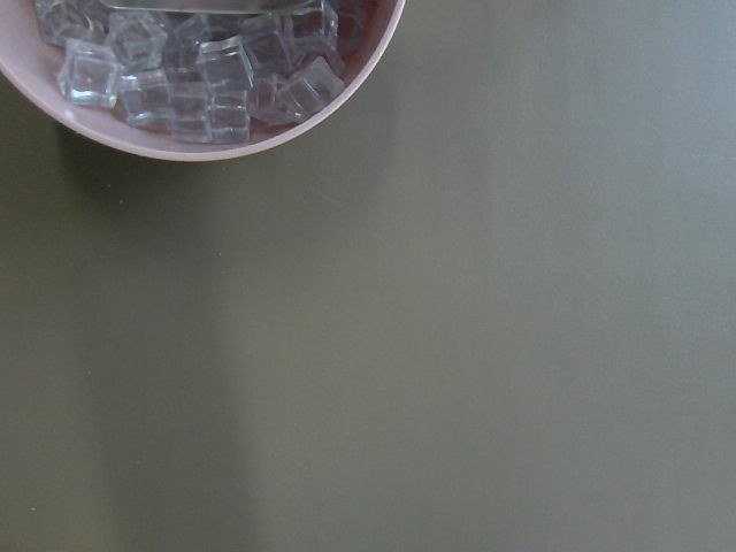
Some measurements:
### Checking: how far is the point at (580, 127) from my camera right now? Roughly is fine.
34 cm

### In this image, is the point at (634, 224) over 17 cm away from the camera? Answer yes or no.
Yes

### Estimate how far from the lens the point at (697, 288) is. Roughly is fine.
36 cm

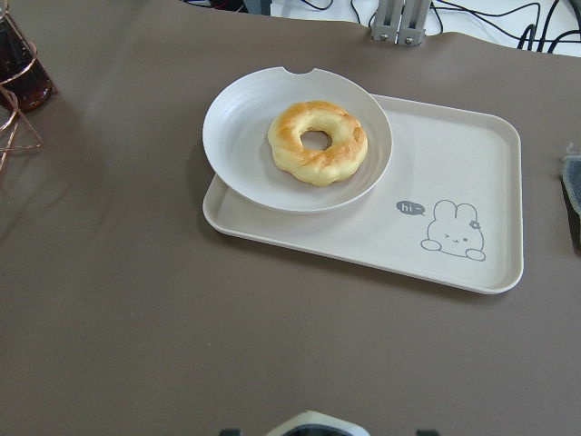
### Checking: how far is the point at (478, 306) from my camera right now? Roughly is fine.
37 cm

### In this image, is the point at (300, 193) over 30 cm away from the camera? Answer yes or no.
Yes

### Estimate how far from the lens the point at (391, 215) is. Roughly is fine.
42 cm

